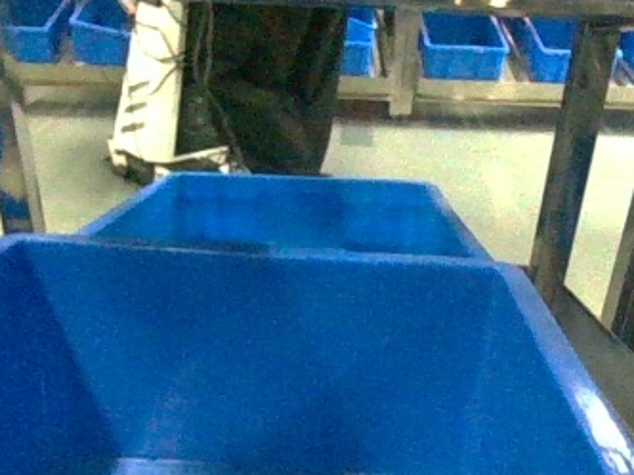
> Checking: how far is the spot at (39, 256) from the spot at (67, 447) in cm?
~14.6 cm
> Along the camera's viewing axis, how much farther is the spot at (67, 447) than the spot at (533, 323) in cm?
~14.2 cm
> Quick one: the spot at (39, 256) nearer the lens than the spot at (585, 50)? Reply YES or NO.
YES
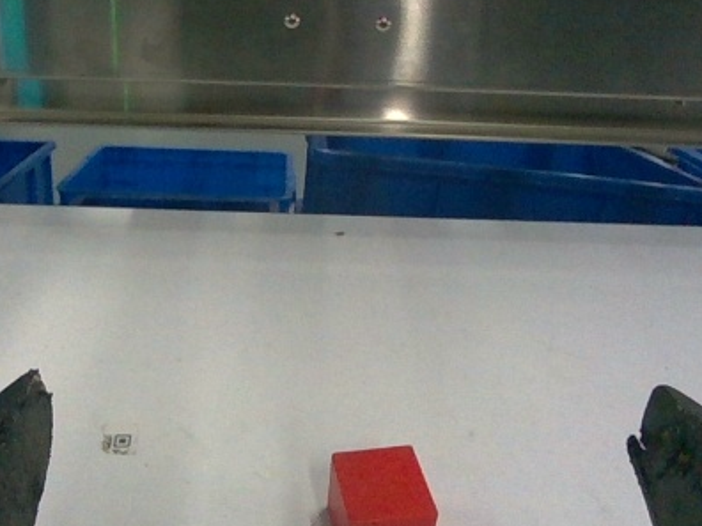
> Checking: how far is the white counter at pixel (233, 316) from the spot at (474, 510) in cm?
~18.3 cm
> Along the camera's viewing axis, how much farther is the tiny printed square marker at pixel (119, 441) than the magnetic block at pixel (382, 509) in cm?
~6.0 cm
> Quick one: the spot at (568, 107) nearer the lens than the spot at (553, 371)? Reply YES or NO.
NO
